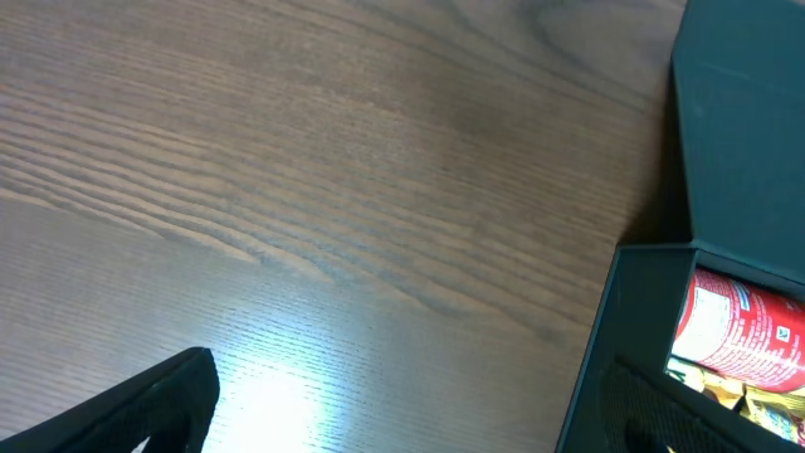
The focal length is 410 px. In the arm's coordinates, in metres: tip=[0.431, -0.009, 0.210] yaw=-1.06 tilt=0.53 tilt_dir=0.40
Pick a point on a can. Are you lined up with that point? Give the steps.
Can: pixel (742, 322)
Spot straight below the gripper: (385, 290)
Offset right in the image ≈ 0.225 m
Offset up in the image ≈ -0.014 m
Image right, in the arm's axes = (cos(yaw), sin(yaw)) = (cos(-1.06), sin(-1.06)) = (0.489, -0.872)
Image up, in the arm's axes = (-sin(yaw), cos(yaw)) = (0.872, 0.489)
Move = offset right × image right + offset up × image up = 0.225 × (0.489, -0.872) + (-0.014) × (0.872, 0.489) = (0.098, -0.203) m
Target = tip + move = (0.431, -0.009) + (0.098, -0.203) = (0.529, -0.212) m
Distance to move = √(0.098² + (-0.203)²) = 0.225 m
Lined up (within 0.02 m)? 0.225 ≥ 0.02, so no
